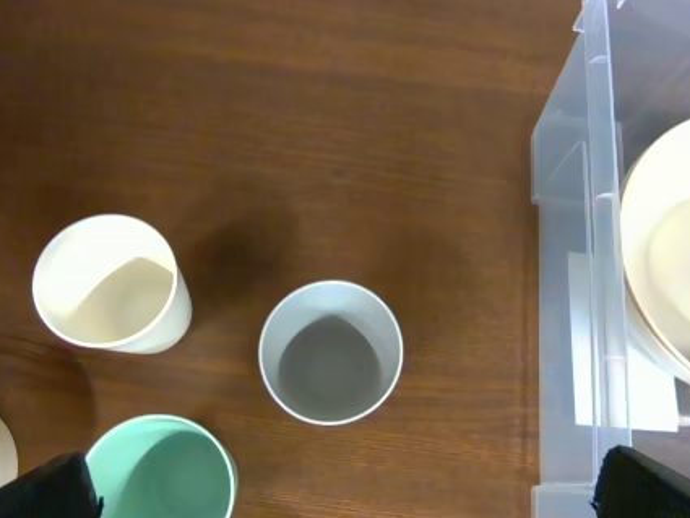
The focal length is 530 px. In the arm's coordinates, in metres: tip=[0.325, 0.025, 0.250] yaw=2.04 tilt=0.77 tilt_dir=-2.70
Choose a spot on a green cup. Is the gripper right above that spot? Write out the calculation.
Green cup: pixel (164, 478)
Where the gripper would land: (336, 465)
Offset right in the image ≈ -0.109 m
Offset up in the image ≈ -0.010 m
Image right, in the arm's axes = (cos(yaw), sin(yaw)) = (cos(2.04), sin(2.04)) = (-0.452, 0.892)
Image up, in the arm's axes = (-sin(yaw), cos(yaw)) = (-0.892, -0.452)
Move = offset right × image right + offset up × image up = -0.109 × (-0.452, 0.892) + (-0.010) × (-0.892, -0.452) = (0.058, -0.093) m
New position = tip + move = (0.325, 0.025) + (0.058, -0.093) = (0.383, -0.068) m
Length of the move = √(0.058² + (-0.093)²) = 0.110 m
Lined up (within 0.02 m)? 0.110 ≥ 0.02, so no
